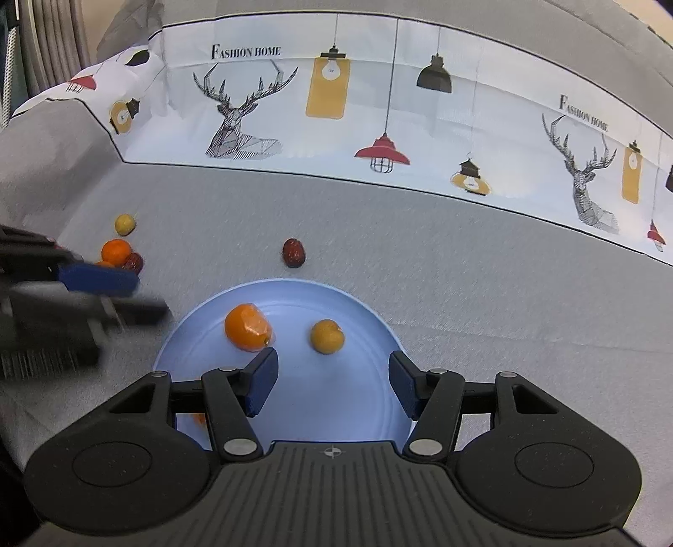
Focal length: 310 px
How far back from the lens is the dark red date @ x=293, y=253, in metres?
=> It's about 0.306 m away.
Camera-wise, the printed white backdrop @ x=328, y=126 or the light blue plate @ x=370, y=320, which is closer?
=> The light blue plate, I think.
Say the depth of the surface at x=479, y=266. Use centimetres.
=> The surface at x=479, y=266 sits about 32.5 cm away.
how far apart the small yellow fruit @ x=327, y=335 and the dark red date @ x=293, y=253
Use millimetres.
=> approx 100 mm
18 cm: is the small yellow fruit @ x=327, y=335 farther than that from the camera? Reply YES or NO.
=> YES
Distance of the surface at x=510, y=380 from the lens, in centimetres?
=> It's roughly 8.4 cm from the lens.
